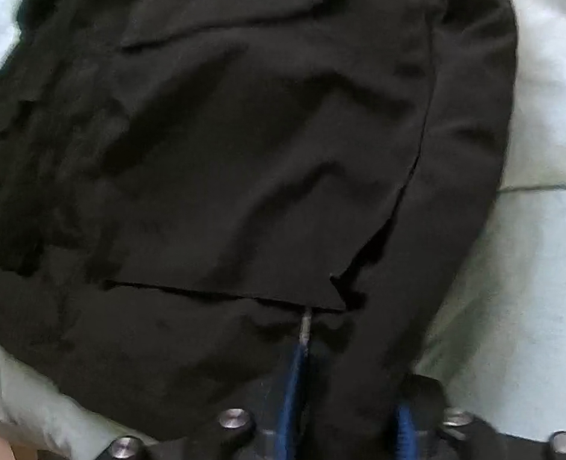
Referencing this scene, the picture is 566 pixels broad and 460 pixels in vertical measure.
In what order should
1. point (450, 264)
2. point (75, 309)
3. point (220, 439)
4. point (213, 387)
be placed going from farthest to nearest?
point (75, 309), point (213, 387), point (450, 264), point (220, 439)

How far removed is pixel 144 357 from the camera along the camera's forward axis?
6.87 inches

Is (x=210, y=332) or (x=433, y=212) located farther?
(x=210, y=332)

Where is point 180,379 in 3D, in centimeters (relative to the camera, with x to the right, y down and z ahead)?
(-5.1, 7.0, 16.3)

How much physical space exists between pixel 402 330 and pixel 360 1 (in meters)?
0.157

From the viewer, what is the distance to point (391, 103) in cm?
14.9

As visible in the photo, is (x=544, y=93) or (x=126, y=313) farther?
(x=126, y=313)

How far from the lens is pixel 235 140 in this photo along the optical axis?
0.177 meters

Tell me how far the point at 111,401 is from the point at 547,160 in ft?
0.831

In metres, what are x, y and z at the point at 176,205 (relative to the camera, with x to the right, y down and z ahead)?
(-0.056, -0.013, 0.188)

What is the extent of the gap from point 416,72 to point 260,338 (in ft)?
0.445

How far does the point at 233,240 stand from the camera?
167 mm

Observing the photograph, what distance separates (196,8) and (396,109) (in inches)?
5.49

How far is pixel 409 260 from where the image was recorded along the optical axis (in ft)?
0.372

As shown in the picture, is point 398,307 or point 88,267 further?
point 88,267

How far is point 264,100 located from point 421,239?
0.102m

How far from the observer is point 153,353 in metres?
0.172

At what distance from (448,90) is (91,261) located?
21.1cm

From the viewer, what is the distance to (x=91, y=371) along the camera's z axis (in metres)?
0.188

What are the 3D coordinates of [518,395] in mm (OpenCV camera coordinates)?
(97, 70, 121)

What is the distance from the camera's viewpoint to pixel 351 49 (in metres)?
0.158

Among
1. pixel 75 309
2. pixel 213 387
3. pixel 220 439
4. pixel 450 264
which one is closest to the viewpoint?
pixel 220 439

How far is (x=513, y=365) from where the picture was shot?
12.4 centimetres
